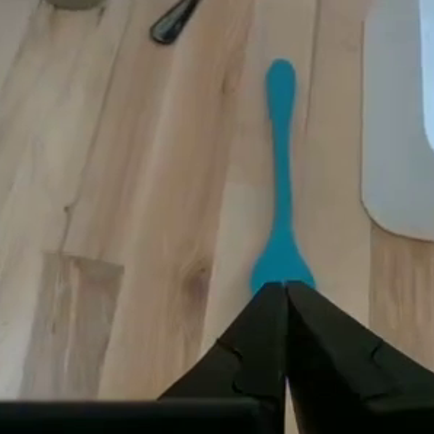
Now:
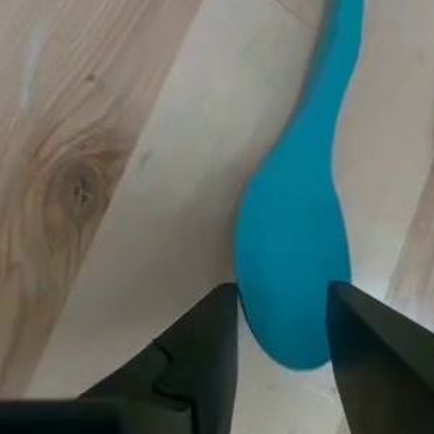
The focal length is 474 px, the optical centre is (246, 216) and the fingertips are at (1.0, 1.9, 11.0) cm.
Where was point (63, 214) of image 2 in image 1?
[191, 298]
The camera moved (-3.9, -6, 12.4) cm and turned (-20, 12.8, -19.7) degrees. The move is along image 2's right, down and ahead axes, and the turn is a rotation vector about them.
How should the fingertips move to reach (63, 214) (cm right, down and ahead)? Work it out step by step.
Match in image 1: (191, 298)
Lens distortion: small
Corrected for the turn = (191, 298) rotated by (20, -12.8, 19.7) degrees = (82, 89)
Shift in y = 89 - 214 = -125 px
Pixels from centre = 89 - 216 = -127 px
Depth = (focal length * move down - pixels from centre * move ahead) / shift = (474 * (-6) - (-127) * 12.4) / (-125) = (-2844 - (-1574.8)) / (-125) = -1269.2 / (-125) = 10.2 cm
Right of the camera = (x - centre x) * depth / focal length = (63 - 246) * 10.2 / 474 = -3.9 cm
Down from the camera = (y - centre y) * depth / focal length = (214 - 216) * 10.2 / 474 = 0.0 cm
Offset = (right, down, depth) - fingertips = (-3.9, 0.0, 10.2) - (1.0, 1.9, 11.0) = (-4.9, -1.9, -0.8) cm
Between the fingers? no
